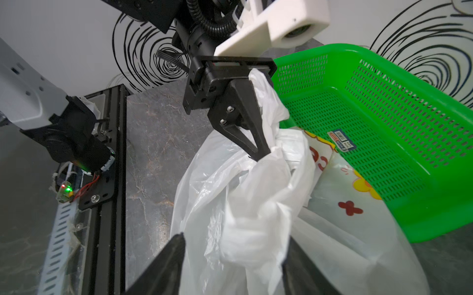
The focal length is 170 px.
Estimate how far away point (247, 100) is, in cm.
14.6
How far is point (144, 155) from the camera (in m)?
0.394
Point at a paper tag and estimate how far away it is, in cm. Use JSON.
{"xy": [340, 139], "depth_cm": 35.6}
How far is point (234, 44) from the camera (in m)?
0.139
